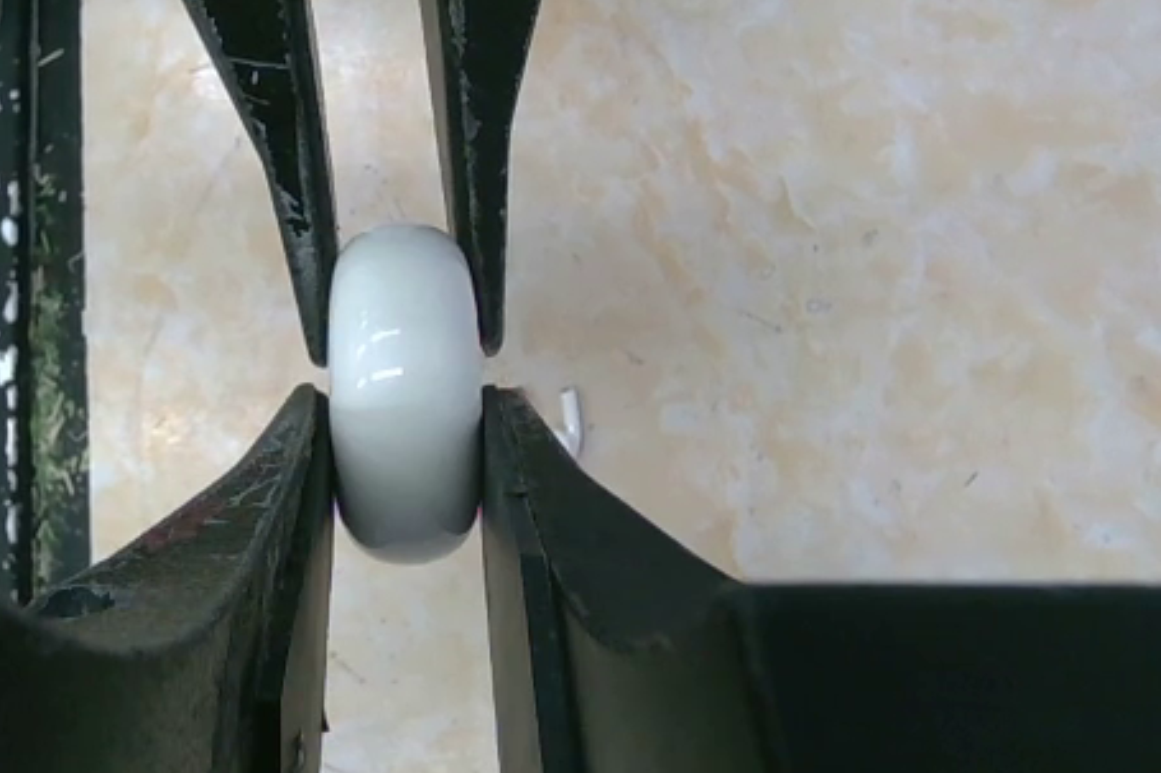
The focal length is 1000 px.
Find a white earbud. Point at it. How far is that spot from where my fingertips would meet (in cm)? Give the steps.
Where the fingertips would meet: pixel (421, 407), depth ≈ 14.9 cm
White earbud: pixel (404, 340), depth ≈ 12.9 cm
Ahead = object depth − fingertip depth = 12.9 − 14.9 = -2.0 cm
Right of the fingertips ≈ -0.2 cm
Down from the fingertips ≈ -1.1 cm
Distance = √(ahead² + right² + down²) = √((-2.0)² + (-0.2)² + (-1.1)²) = 2.3 cm
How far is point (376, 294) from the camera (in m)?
0.134
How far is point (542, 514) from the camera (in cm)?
9.6
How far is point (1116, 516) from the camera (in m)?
0.397
